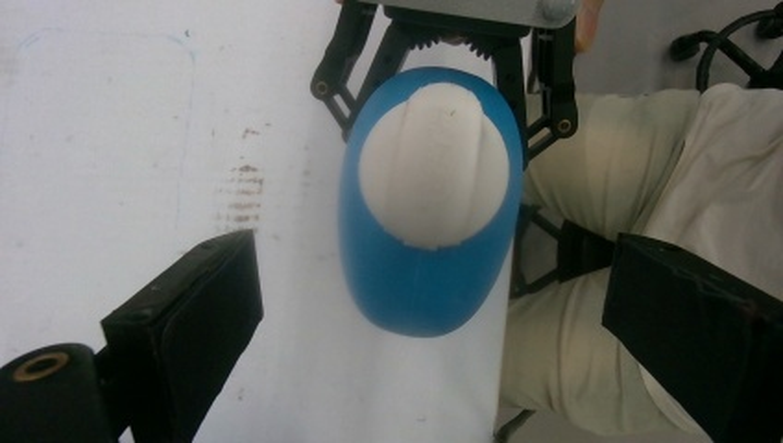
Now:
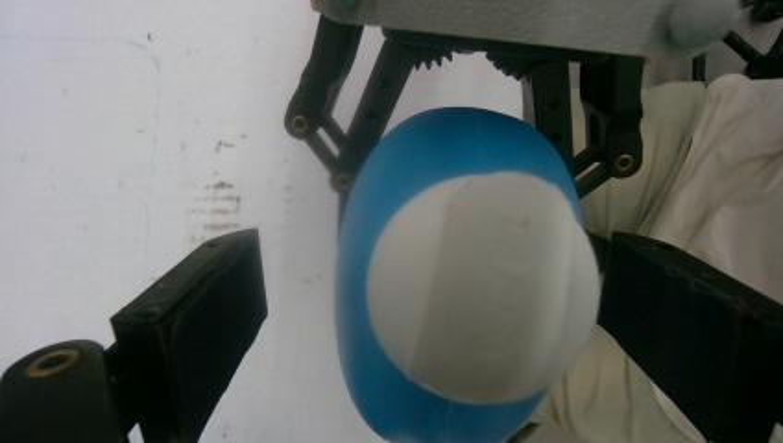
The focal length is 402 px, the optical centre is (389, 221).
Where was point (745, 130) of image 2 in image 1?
[734, 134]
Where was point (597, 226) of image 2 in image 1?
[595, 224]
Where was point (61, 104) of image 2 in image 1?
[106, 91]
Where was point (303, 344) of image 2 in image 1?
[316, 315]
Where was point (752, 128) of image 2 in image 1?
[740, 132]
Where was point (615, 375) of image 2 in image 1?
[607, 364]
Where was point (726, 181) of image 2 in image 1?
[715, 181]
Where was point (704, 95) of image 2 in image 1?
[698, 101]
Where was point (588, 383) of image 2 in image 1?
[581, 370]
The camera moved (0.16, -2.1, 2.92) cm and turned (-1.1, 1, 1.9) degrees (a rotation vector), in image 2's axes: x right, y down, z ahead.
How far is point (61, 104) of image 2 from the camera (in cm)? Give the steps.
In image 1: (106, 91)
Lens distortion: small
Corrected for the turn = (106, 91) rotated by (1.1, -1, -1.9) degrees = (89, 90)
Disparity in x = 89 − 61 = 28 px
Pixels from centre = 89 − 389 = -300 px
Depth = (focal length × move right − pixels from centre × move ahead) / disparity = (402 × 0.16 − (-300) × 2.92) / 28 = (64.32 − (-876)) / 28 = 940.32 / 28 = 33.6 cm
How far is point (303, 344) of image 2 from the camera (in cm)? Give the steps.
In image 1: (316, 315)
Lens distortion: small
Corrected for the turn = (316, 315) rotated by (1.1, -1, -1.9) degrees = (312, 310)
Disparity in y = 310 − 344 = -34 px
Pixels from centre = 310 − 221 = 89 px
Depth = (focal length × move down − pixels from centre × move ahead) / disparity = (402 × (-2.1) − 89 × 2.92) / (-34) = (-844.2 − 259.88) / (-34) = -1104.08 / (-34) = 32.5 cm
